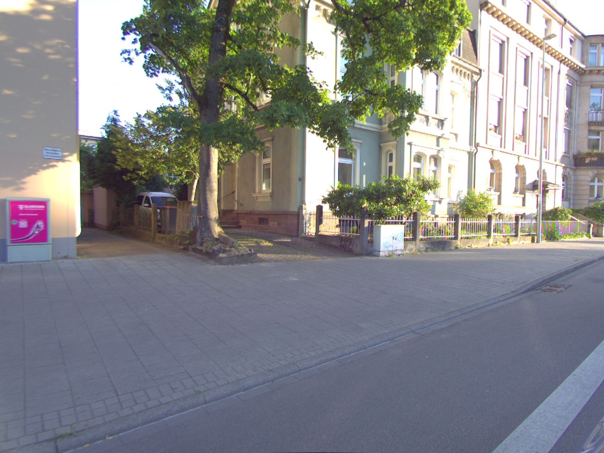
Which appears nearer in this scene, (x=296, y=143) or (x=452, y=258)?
(x=452, y=258)

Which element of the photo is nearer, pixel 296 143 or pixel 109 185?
pixel 296 143

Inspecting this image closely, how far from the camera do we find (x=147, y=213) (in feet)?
51.0

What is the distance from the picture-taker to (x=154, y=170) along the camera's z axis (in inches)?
539

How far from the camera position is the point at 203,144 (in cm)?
1019

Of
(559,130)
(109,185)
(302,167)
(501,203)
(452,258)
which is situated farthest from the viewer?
(559,130)

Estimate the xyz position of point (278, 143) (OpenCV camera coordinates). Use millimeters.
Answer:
(-967, -3365, 15746)

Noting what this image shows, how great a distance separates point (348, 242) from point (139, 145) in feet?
24.5

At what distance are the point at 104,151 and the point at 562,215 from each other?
2626cm

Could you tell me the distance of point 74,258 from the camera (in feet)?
29.7

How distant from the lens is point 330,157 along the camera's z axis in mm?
15409

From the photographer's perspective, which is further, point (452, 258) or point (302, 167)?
point (302, 167)

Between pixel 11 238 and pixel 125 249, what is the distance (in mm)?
3053

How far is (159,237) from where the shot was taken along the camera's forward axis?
13.8 metres

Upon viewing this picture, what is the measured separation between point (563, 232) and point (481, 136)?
702cm

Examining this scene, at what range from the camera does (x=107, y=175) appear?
19806 millimetres

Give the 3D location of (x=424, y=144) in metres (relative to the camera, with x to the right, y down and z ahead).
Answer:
(5.62, -3.60, 16.83)

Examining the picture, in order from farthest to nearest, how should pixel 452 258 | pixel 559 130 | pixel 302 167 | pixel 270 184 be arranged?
1. pixel 559 130
2. pixel 270 184
3. pixel 302 167
4. pixel 452 258

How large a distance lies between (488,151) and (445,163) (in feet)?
21.9

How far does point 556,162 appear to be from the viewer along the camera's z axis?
2836cm

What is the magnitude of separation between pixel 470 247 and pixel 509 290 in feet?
23.6

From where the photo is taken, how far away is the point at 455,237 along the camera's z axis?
1475 cm

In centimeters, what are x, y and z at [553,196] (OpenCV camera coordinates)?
(1971, -230, 2836)
